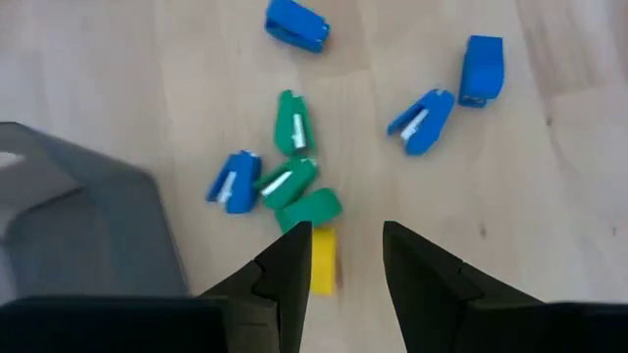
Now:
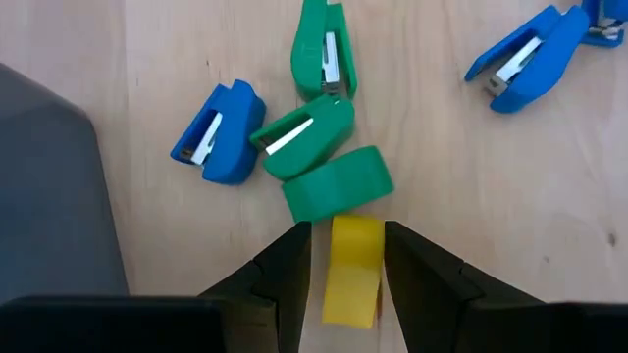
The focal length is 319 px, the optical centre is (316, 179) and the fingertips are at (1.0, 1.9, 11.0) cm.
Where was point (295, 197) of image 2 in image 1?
[283, 220]
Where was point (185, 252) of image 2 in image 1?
[219, 260]
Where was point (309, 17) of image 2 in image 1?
[283, 106]
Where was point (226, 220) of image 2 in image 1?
[243, 238]
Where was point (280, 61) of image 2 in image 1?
[268, 129]
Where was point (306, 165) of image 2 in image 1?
[288, 200]
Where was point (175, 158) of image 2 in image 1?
[207, 199]
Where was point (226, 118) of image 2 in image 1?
[237, 174]
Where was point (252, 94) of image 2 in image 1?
[252, 157]
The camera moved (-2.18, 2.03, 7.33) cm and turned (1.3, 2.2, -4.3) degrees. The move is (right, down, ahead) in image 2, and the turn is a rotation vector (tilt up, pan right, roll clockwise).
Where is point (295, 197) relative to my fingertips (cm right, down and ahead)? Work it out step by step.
In image 1: (283, 220)
Lens distortion: small
With the camera's turn undone = (283, 220) rotated by (-1.3, -2.2, 4.3) degrees = (267, 225)
Disparity in x = 267 - 295 = -28 px
Pixels from centre = 267 - 316 = -49 px
Depth = (focal length * move right - pixels from centre * move ahead) / disparity = (319 * (-2.18) - (-49) * 7.33) / (-28) = (-695.42 - (-359.17)) / (-28) = -336.25 / (-28) = 12.0 cm
Right of the camera = (x - centre x) * depth / focal length = (295 - 316) * 12.0 / 319 = -0.8 cm
Down from the camera = (y - centre y) * depth / focal length = (197 - 179) * 12.0 / 319 = 0.7 cm
From the fingertips = (right, down, depth) - fingertips = (-0.8, 0.7, 12.0) - (1.0, 1.9, 11.0) = (-1.8, -1.2, 1.0) cm
Between the fingers? maybe
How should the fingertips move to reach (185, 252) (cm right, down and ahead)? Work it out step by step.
In image 1: (219, 260)
Lens distortion: small, but the point shifts too little to triangulate reliably
Depth by eye: about 13.1 cm
Right of the camera = (x - centre x) * depth / focal length = (185 - 316) * 13.1 / 319 = -5.4 cm
Down from the camera = (y - centre y) * depth / focal length = (252 - 179) * 13.1 / 319 = 3.0 cm
From the fingertips = (right, down, depth) - fingertips = (-5.4, 3.0, 13.1) - (1.0, 1.9, 11.0) = (-6.4, 1.1, 2.1) cm
Between the fingers? no
